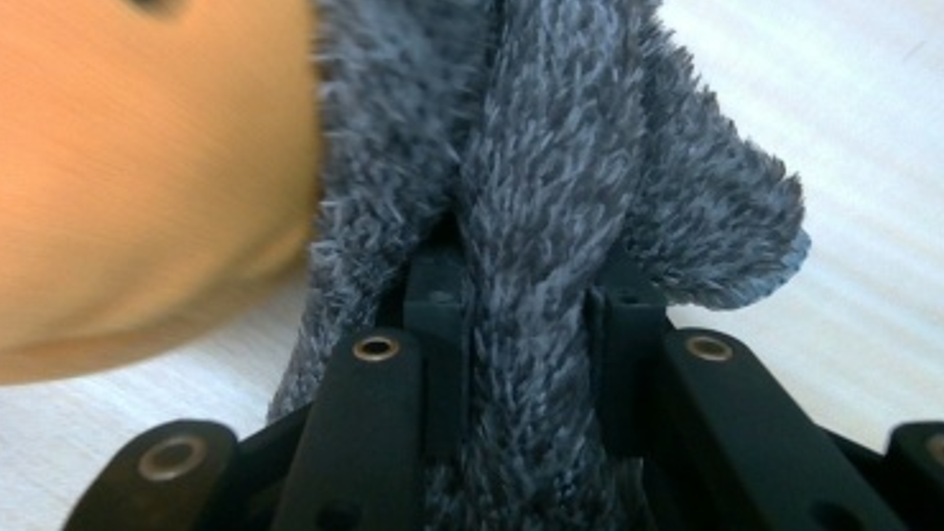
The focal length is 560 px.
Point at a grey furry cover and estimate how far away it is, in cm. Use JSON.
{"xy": [537, 149], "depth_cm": 7.9}
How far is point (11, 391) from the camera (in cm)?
12.4
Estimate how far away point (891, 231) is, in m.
0.15
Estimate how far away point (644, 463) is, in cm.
7.8
